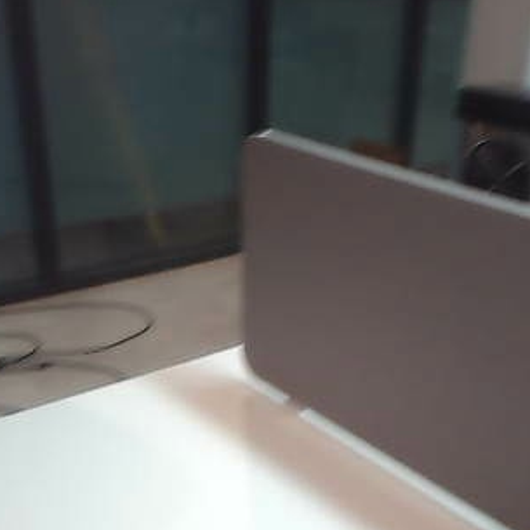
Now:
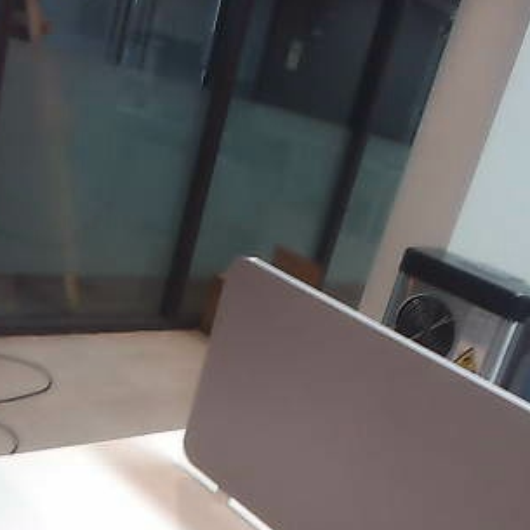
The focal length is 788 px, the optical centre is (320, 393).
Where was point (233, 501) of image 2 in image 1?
[307, 411]
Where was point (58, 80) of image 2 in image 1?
[94, 9]
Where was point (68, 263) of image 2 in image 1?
[145, 200]
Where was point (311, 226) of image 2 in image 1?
[388, 110]
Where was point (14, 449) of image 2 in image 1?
hidden
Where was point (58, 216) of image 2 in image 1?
[125, 153]
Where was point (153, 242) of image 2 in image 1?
[225, 161]
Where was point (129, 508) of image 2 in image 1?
[191, 435]
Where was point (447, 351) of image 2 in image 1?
out of view
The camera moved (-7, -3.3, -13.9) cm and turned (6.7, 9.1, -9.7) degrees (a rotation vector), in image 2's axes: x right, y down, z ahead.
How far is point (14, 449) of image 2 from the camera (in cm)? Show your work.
In image 1: hidden, so can't triangulate
Estimated depth ≈ 261.8 cm
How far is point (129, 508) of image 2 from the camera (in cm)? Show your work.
In image 1: (191, 435)
Lens distortion: small
Without the rotation = (191, 435) rotated by (-6.7, -9.1, 9.7) degrees = (42, 497)
Parallax in x = 42 − 129 = -87 px
Pixels from centre = 42 − 320 = -278 px
Depth = (focal length × move right − pixels from centre × move ahead) / parallax = (788 × (-7) − (-278) × (-13.9)) / (-87) = (-5516 − 3864.2) / (-87) = -9380.2 / (-87) = 107.8 cm
